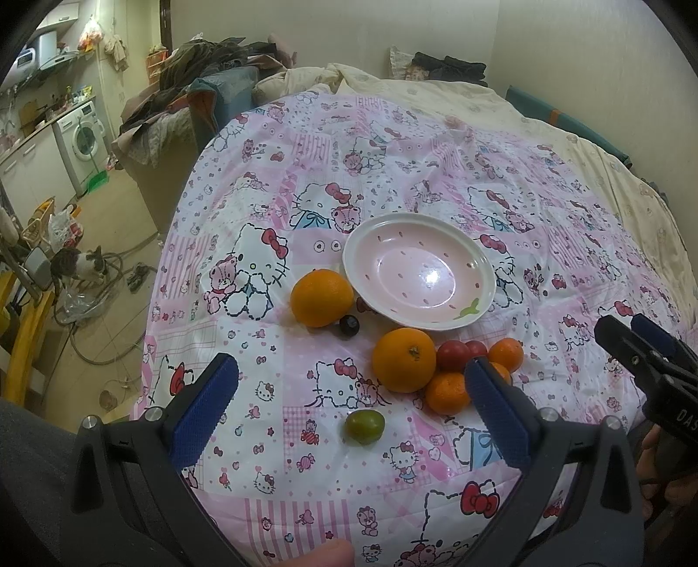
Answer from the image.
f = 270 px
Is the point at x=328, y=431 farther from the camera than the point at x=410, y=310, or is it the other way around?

point at x=410, y=310

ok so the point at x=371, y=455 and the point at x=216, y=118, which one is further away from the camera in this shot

point at x=216, y=118

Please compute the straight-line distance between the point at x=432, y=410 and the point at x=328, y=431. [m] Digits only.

0.101

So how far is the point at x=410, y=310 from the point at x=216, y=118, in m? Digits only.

0.496

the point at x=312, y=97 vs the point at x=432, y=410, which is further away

point at x=312, y=97

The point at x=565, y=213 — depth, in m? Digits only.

0.457

